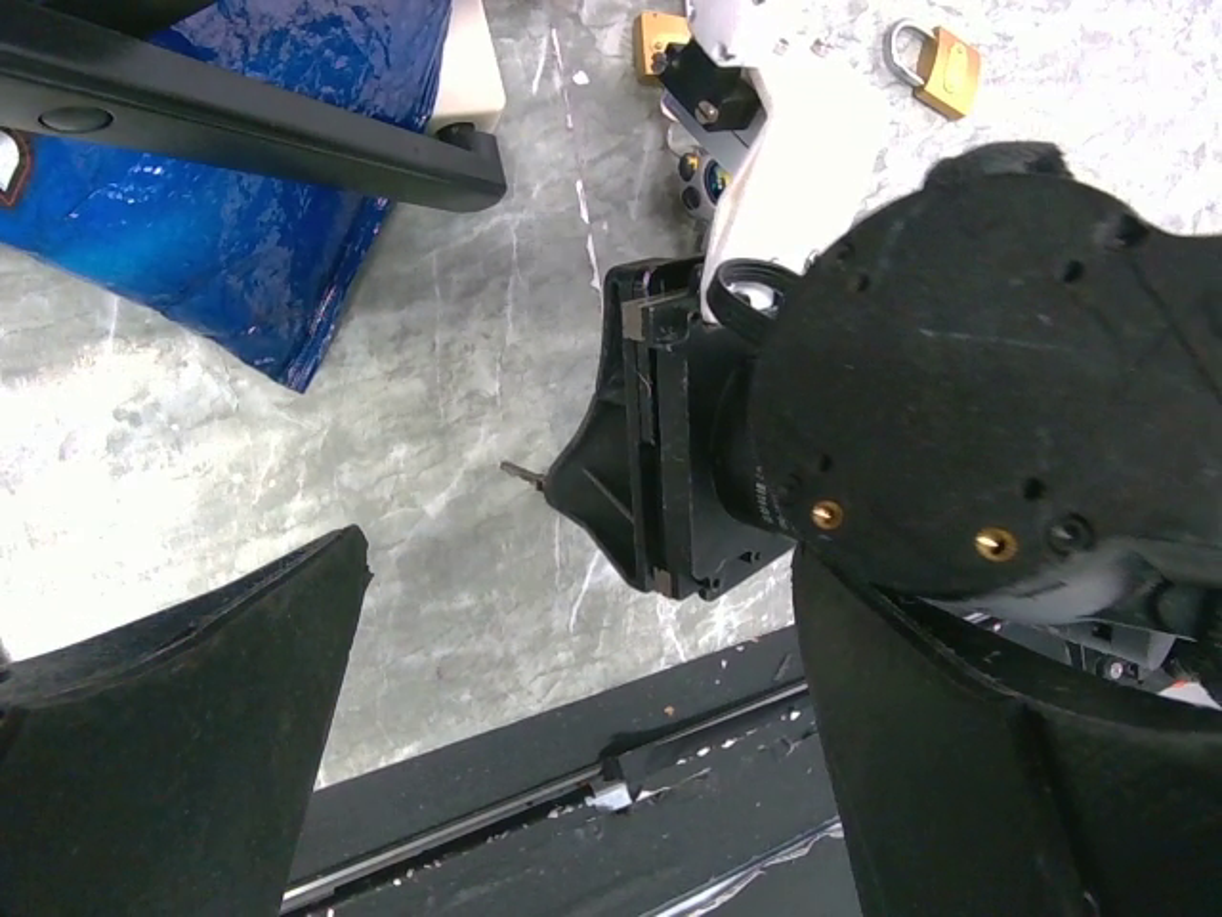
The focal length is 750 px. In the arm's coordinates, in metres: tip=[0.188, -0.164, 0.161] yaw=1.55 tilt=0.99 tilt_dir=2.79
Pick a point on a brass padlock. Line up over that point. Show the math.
Brass padlock: pixel (944, 81)
Spot straight below the gripper: (422, 518)
Offset right in the picture ≈ 0.254 m
Offset up in the picture ≈ 0.222 m
Picture right, in the arm's axes = (cos(yaw), sin(yaw)) = (cos(1.55), sin(1.55)) = (0.021, 1.000)
Picture up, in the arm's axes = (-sin(yaw), cos(yaw)) = (-1.000, 0.021)
Move = offset right × picture right + offset up × picture up = 0.254 × (0.021, 1.000) + 0.222 × (-1.000, 0.021) = (-0.217, 0.259) m
Target = tip + move = (0.188, -0.164) + (-0.217, 0.259) = (-0.029, 0.095) m
Distance to move = √((-0.217)² + 0.259²) = 0.338 m
Lined up before the move (within 0.02 m)? 0.338 ≥ 0.02, so no
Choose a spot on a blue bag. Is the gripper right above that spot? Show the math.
Blue bag: pixel (239, 256)
Spot straight below the gripper: (422, 518)
Offset right in the picture ≈ -0.066 m
Offset up in the picture ≈ 0.083 m
Picture right, in the arm's axes = (cos(yaw), sin(yaw)) = (cos(1.55), sin(1.55)) = (0.021, 1.000)
Picture up, in the arm's axes = (-sin(yaw), cos(yaw)) = (-1.000, 0.021)
Move = offset right × picture right + offset up × picture up = -0.066 × (0.021, 1.000) + 0.083 × (-1.000, 0.021) = (-0.084, -0.064) m
Target = tip + move = (0.188, -0.164) + (-0.084, -0.064) = (0.104, -0.228) m
Distance to move = √((-0.084)² + (-0.064)²) = 0.106 m
Lined up (within 0.02 m)? 0.106 ≥ 0.02, so no
